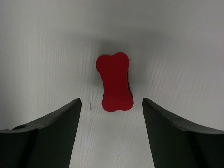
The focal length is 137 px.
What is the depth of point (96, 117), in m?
0.206
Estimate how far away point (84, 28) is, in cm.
16.6
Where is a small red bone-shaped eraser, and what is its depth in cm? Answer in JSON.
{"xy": [115, 81], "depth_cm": 16.3}
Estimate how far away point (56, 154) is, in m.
0.087
